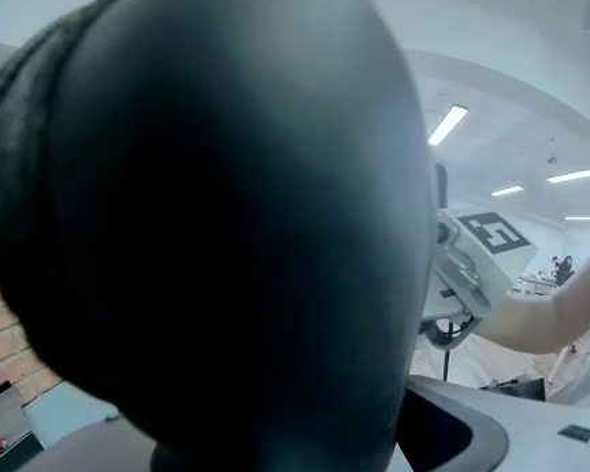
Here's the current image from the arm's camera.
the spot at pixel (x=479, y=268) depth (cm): 12
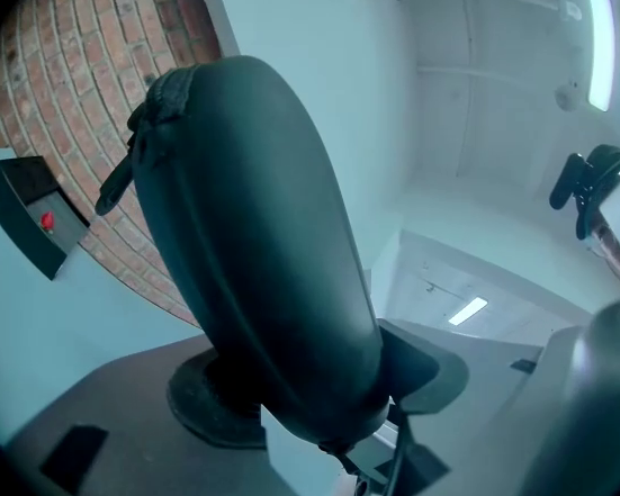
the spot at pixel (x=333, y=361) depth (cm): 7
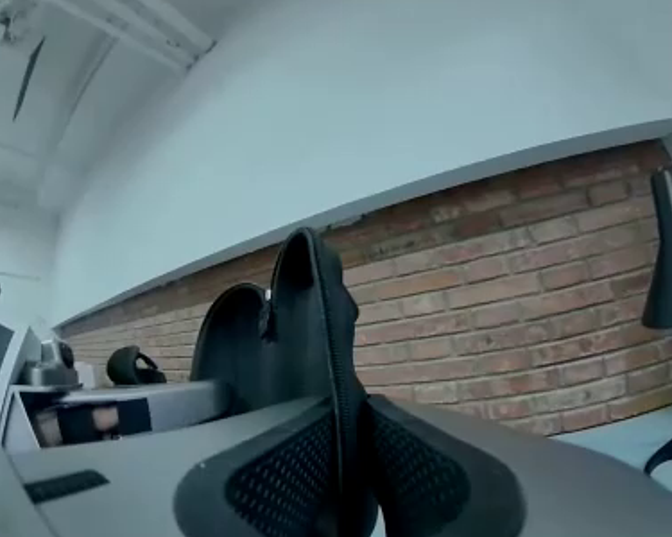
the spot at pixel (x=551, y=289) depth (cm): 53
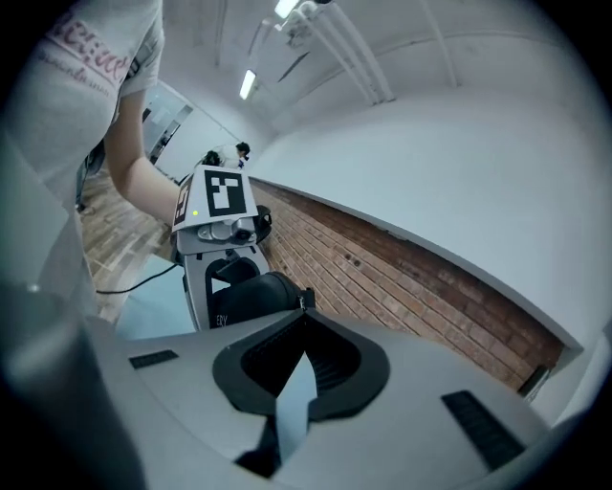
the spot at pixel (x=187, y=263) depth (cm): 13
